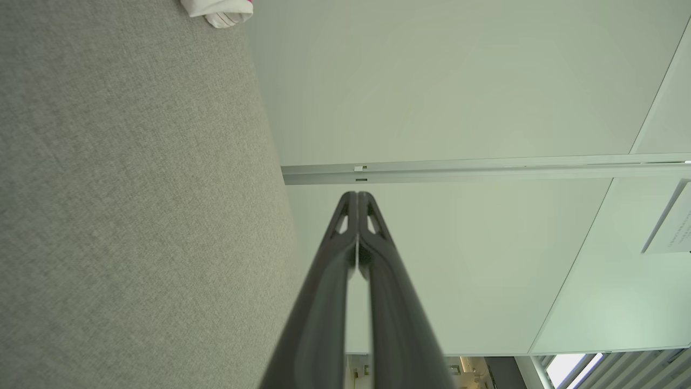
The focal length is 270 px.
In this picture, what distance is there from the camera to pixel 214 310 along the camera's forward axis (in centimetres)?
23.2

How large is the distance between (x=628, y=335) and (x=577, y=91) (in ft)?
3.911

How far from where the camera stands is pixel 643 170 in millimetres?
710

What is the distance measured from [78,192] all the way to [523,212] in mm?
963

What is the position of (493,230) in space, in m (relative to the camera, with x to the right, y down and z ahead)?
(0.475, 0.151, 0.845)

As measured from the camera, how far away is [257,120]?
0.338 m

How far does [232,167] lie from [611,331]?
5.246 ft

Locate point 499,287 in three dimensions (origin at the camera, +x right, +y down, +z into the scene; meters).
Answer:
(0.573, 0.389, 0.976)

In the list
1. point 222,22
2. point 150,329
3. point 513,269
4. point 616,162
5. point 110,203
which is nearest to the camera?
point 110,203

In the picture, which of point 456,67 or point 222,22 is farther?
point 456,67

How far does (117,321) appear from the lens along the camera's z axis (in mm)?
146

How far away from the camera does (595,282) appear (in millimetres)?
928

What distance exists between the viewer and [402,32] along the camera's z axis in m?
0.572

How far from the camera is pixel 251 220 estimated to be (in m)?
0.307

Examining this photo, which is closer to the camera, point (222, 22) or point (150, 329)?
point (150, 329)

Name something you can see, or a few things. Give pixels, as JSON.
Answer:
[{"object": "garment", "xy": [217, 11]}]

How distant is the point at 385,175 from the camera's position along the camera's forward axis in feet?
2.517

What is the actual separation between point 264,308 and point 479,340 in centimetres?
116.8
